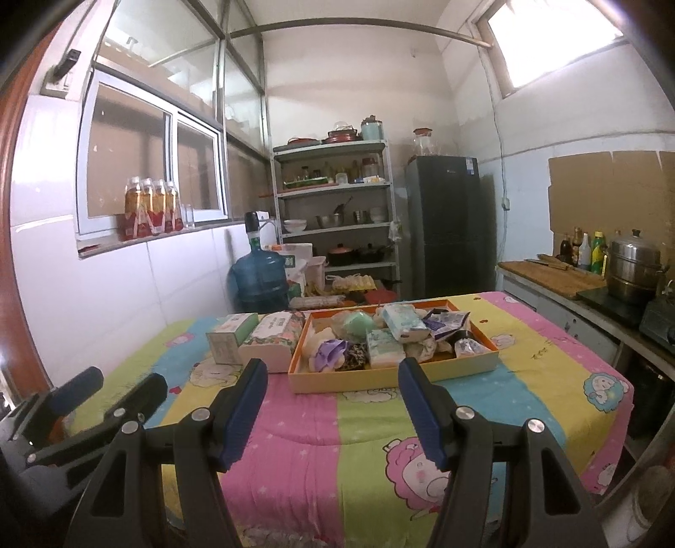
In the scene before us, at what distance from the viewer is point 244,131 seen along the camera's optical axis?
69.38 inches

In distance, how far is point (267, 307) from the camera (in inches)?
48.75

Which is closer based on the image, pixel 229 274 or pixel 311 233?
pixel 229 274

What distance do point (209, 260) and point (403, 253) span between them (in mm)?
1841

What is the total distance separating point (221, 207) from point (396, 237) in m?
1.370

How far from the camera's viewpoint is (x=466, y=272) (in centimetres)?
201.1

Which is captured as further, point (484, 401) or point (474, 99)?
point (474, 99)

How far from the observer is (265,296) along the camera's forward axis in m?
1.214

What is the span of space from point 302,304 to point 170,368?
867 millimetres

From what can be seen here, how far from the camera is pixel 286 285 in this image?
1.272 meters

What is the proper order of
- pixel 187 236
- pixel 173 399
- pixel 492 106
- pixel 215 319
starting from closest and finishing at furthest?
pixel 173 399
pixel 215 319
pixel 187 236
pixel 492 106

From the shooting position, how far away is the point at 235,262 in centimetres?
126.7

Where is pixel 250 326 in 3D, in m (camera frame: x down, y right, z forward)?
(0.059, -0.154, 0.457)

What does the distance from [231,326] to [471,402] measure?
392mm

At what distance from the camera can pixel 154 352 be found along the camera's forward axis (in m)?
0.494

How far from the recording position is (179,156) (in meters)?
0.895

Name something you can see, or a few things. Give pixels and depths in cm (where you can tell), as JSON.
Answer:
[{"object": "steel steamer pot", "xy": [635, 266]}, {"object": "counter", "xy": [557, 280], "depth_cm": 80.2}, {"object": "dark fridge", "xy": [449, 226], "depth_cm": 189.6}, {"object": "blue water jug", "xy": [260, 278]}]

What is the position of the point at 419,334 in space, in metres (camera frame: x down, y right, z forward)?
(0.060, 0.128, 0.373)
